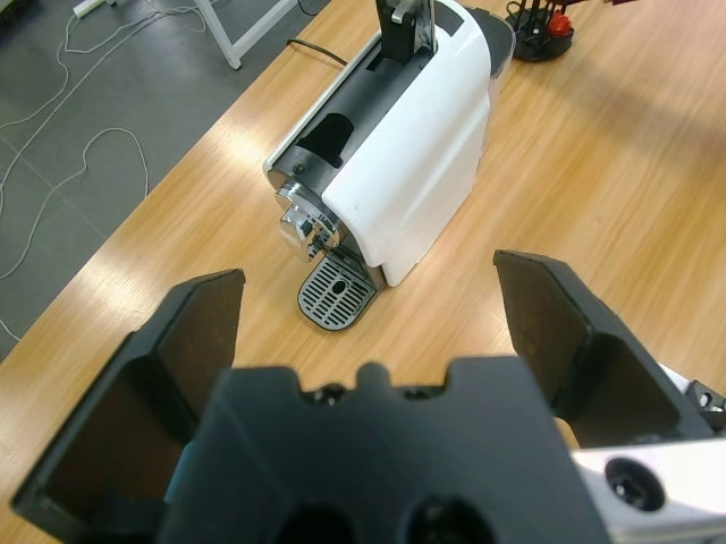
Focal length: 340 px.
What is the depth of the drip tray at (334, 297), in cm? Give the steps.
Real size ≈ 8.2 cm
Edges: (307, 277), (359, 314)
Apparent size = √((359 - 307)² + (314 - 277)²) = 64 px
Distance = focal length × real size / apparent size = 340 × 8.2 / 64 = 43.6 cm
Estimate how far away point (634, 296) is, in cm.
38.3
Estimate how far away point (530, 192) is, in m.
0.439
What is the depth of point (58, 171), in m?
1.648
